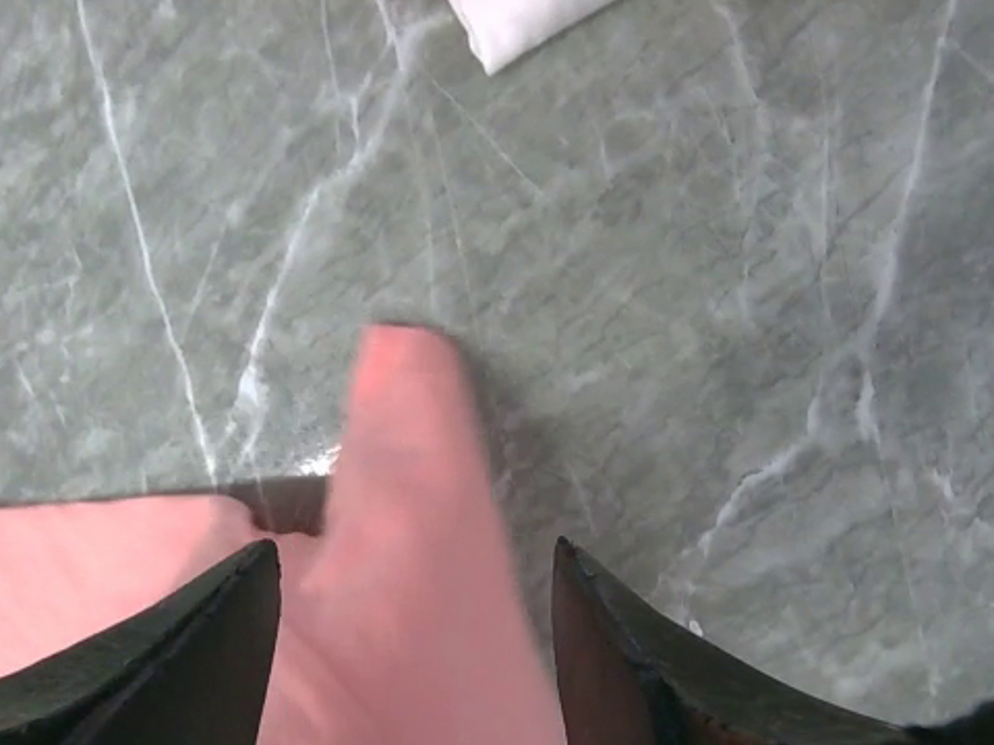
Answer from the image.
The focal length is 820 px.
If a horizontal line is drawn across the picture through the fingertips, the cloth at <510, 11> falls above it.
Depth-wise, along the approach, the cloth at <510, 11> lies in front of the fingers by 19.2 centimetres.
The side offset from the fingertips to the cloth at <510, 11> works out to 2.6 centimetres to the right.
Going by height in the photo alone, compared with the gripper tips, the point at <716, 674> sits lower.
